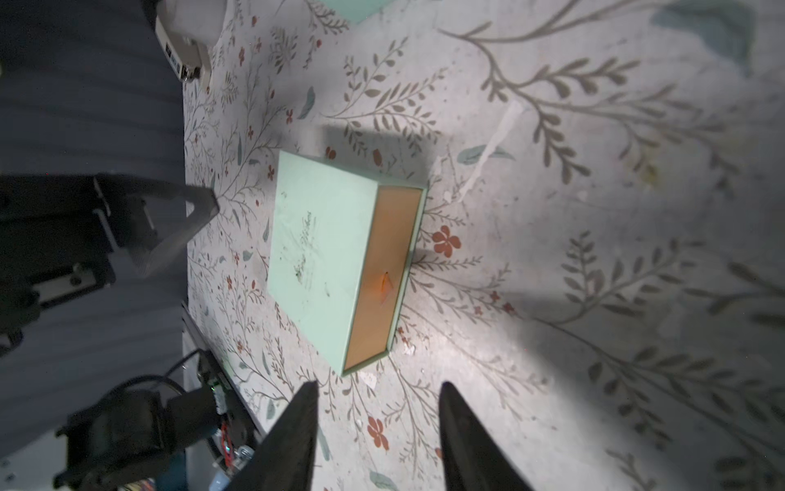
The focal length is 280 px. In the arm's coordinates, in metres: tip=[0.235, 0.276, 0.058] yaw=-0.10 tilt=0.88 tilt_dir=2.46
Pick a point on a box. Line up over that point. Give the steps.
Box: pixel (347, 215)
Where the gripper would land: (456, 354)
Error right in the image ≈ -0.033 m
Error up in the image ≈ 0.060 m
Image right, in the arm's axes = (cos(yaw), sin(yaw)) = (cos(-0.10), sin(-0.10)) = (0.995, -0.100)
Image up, in the arm's axes = (-sin(yaw), cos(yaw)) = (0.100, 0.995)
Move = error right · image right + error up · image up = -0.033 · (0.995, -0.100) + 0.060 · (0.100, 0.995) = (-0.027, 0.063) m
Target = tip + move = (0.235, 0.276) + (-0.027, 0.063) = (0.208, 0.339) m
Distance to move = √((-0.027)² + 0.063²) = 0.069 m
Already lined up (within 0.02 m)? 0.069 ≥ 0.02, so no
